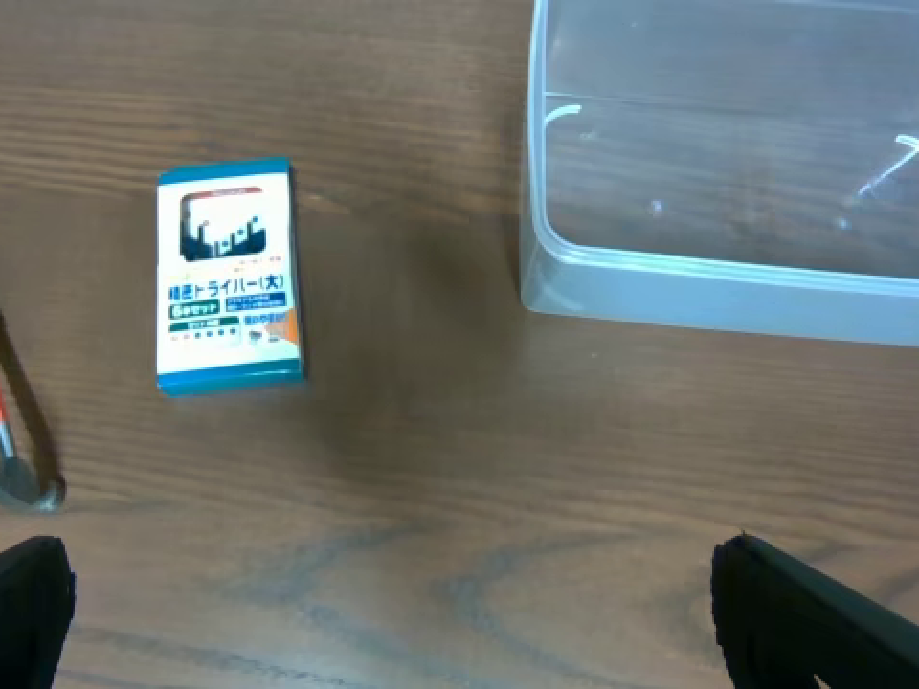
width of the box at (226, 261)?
About 77 millimetres.
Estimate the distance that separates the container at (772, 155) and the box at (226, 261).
About 356 millimetres.
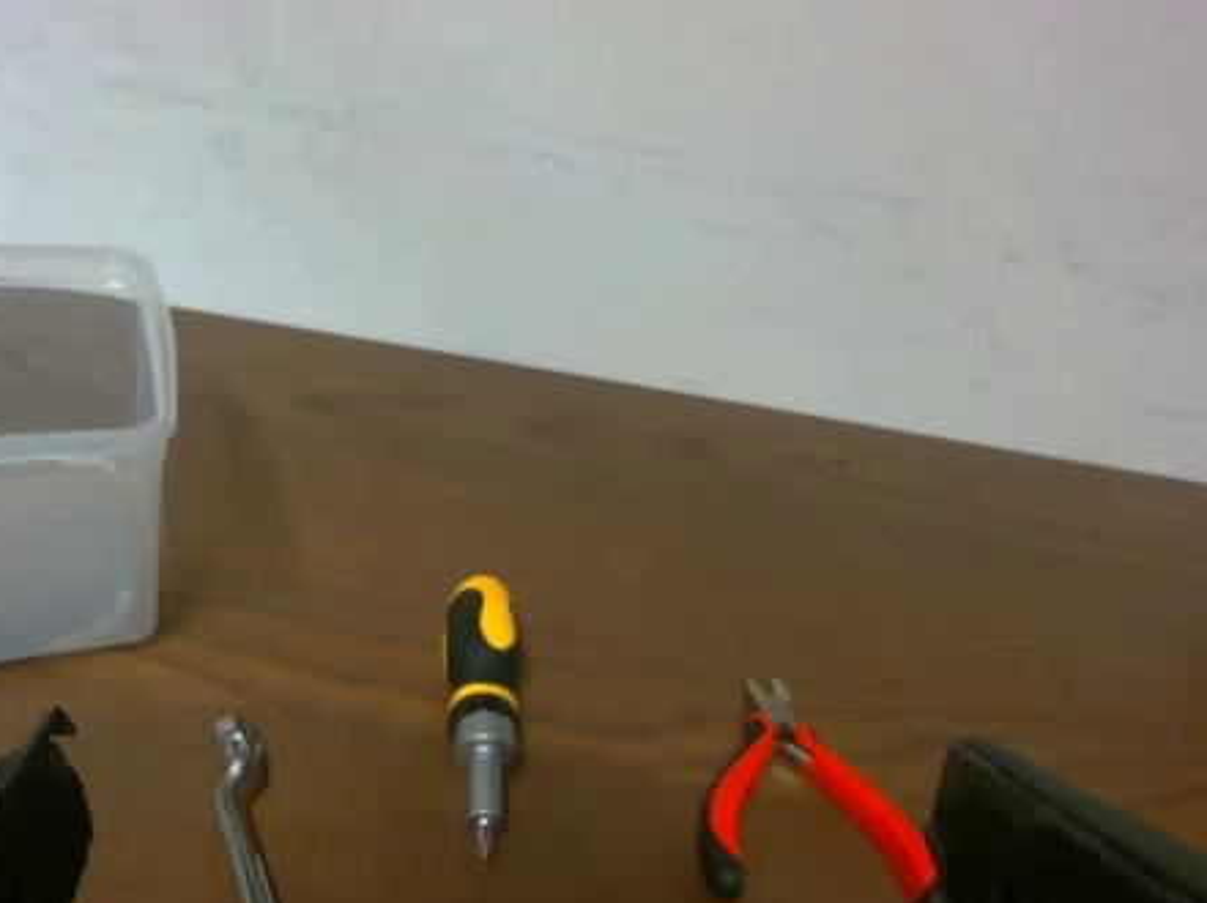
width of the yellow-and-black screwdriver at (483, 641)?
About 25 millimetres.
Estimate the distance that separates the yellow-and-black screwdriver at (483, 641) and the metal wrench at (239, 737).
About 91 millimetres.
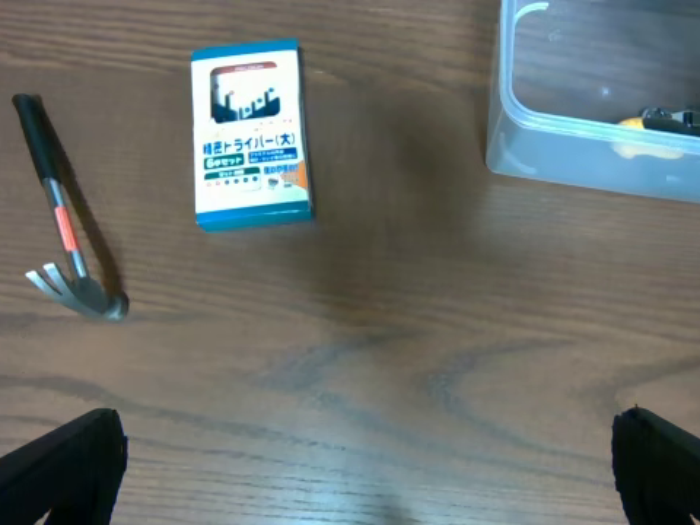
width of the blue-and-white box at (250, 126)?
About 76 millimetres.
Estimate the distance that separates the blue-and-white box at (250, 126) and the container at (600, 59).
About 270 millimetres.
